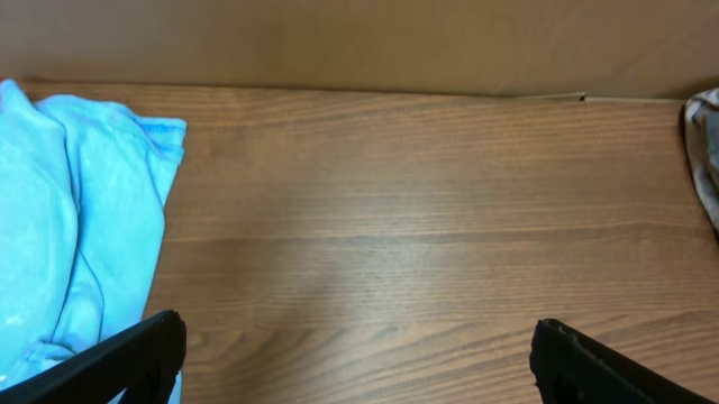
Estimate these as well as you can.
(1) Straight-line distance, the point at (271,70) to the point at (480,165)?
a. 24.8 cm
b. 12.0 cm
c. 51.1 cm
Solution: a.
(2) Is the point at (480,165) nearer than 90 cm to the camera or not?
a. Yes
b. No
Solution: a.
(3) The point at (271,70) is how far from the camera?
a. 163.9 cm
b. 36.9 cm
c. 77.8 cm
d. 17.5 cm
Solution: b.
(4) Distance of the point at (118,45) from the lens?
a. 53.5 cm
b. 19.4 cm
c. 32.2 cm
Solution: c.
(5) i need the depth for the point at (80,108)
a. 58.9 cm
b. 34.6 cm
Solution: b.
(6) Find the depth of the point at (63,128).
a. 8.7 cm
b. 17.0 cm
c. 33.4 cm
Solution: c.
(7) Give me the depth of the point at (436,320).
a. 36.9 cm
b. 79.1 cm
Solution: a.
